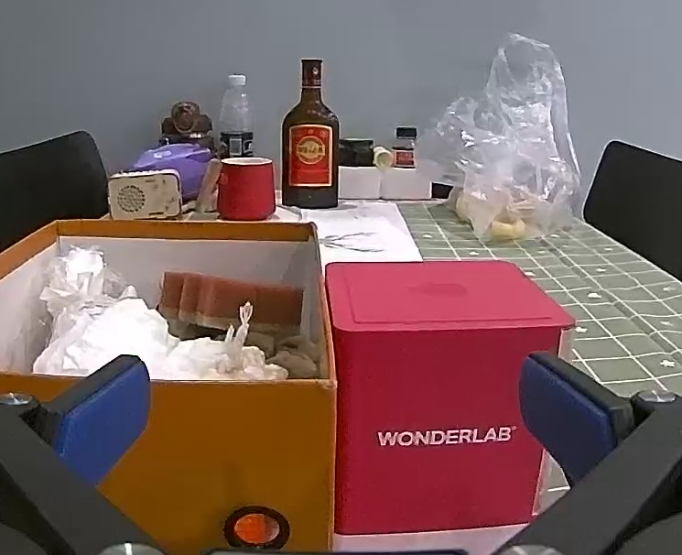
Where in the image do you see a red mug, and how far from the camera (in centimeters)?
(244, 190), 103.9 centimeters

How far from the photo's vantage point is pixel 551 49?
1206 millimetres

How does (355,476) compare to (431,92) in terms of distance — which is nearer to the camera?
(355,476)

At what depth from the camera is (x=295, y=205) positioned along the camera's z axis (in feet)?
3.821

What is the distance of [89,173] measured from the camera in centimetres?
111.0

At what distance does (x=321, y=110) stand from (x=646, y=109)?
0.716 meters

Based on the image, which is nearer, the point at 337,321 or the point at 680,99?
the point at 337,321

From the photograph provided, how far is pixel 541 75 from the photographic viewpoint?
1.193m

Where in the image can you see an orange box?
(148, 418)

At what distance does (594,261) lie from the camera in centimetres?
85.8

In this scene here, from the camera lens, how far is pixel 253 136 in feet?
4.289

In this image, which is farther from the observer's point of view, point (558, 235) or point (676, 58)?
point (676, 58)

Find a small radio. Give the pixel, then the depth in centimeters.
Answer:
(148, 196), 103.0 centimeters

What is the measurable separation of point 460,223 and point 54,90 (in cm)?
84.2

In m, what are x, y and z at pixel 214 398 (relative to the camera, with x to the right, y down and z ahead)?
(-0.047, 0.046, 0.252)

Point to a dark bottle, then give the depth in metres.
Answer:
[310,139], 1.132 metres

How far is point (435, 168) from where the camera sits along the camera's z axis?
1.029 meters

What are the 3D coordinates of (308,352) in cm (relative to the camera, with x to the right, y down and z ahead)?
(-2.1, 4.8, 43.5)

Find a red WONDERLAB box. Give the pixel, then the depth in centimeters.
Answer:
(446, 396), 32.2 centimeters

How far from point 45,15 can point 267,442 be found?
125.8cm

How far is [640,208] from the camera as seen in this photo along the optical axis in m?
1.002

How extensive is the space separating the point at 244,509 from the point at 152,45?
116.7 cm

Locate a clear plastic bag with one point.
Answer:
(510,148)
